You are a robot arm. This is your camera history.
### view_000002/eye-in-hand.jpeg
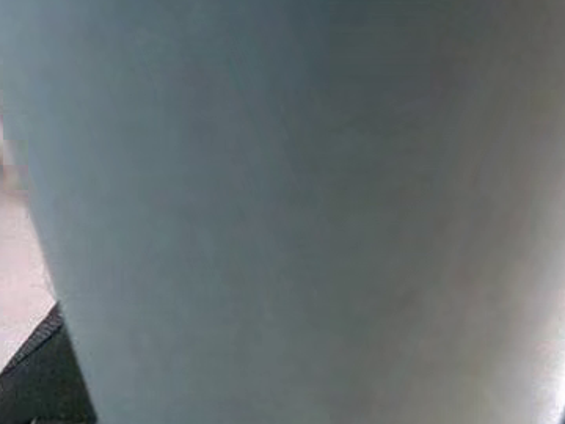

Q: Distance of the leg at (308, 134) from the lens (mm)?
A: 42 mm
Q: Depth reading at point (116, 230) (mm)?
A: 48 mm
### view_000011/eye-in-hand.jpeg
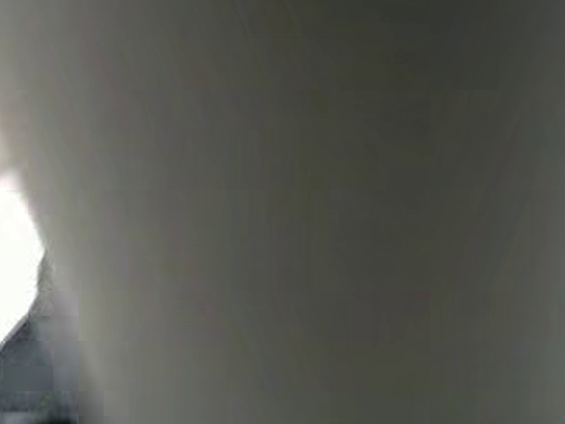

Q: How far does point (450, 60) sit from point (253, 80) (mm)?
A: 12 mm
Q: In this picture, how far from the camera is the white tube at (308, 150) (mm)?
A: 42 mm
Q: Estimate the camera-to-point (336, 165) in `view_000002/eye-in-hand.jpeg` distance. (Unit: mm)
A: 43 mm
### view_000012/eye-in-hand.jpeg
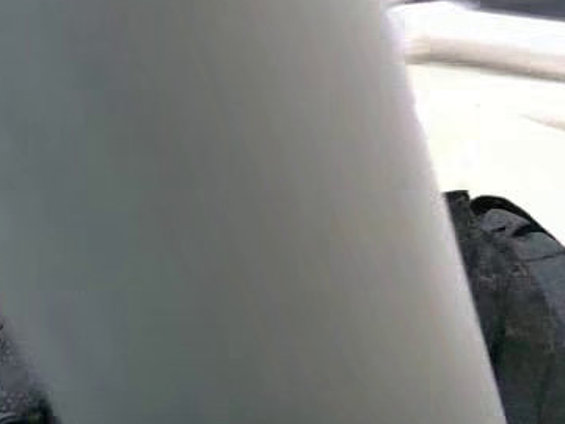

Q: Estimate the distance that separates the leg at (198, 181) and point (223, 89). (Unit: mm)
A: 8 mm
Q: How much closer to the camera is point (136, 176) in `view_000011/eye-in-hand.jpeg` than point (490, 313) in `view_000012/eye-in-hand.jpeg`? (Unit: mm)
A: 31 mm
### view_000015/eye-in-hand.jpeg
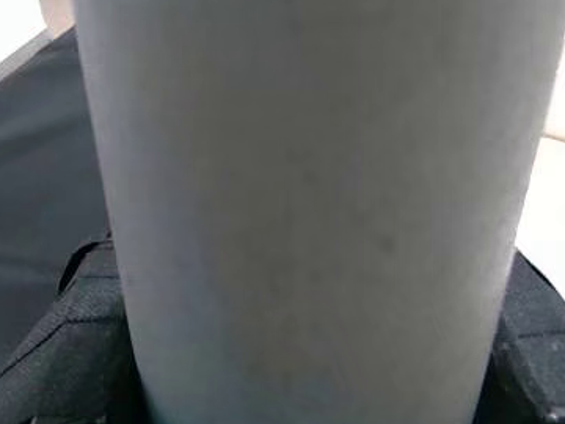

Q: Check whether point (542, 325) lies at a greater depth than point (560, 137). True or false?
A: false
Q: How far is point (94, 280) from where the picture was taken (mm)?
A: 73 mm
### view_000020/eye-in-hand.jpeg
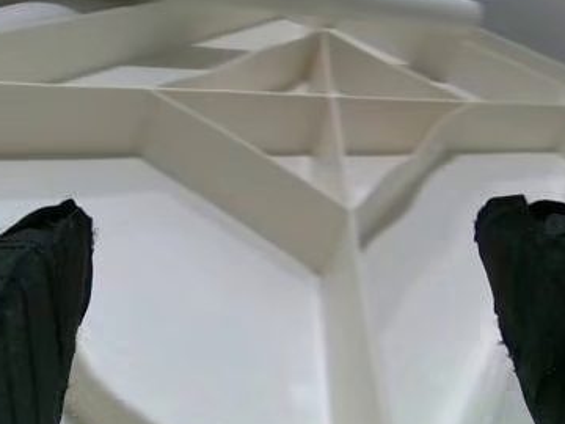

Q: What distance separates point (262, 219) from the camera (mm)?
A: 222 mm
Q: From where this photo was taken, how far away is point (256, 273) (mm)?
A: 208 mm
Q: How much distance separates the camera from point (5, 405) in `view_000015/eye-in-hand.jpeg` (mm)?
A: 61 mm
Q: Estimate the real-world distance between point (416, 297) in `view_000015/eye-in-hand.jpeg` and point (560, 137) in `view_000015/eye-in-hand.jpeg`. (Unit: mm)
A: 229 mm
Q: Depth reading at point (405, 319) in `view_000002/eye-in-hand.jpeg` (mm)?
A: 50 mm
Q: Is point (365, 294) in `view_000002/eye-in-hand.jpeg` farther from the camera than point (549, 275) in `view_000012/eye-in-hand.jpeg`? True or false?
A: false
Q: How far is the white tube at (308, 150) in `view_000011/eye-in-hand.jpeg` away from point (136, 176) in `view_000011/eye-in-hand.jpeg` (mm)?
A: 13 mm
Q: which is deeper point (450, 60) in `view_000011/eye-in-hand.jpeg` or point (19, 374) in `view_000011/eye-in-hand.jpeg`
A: point (19, 374) in `view_000011/eye-in-hand.jpeg`
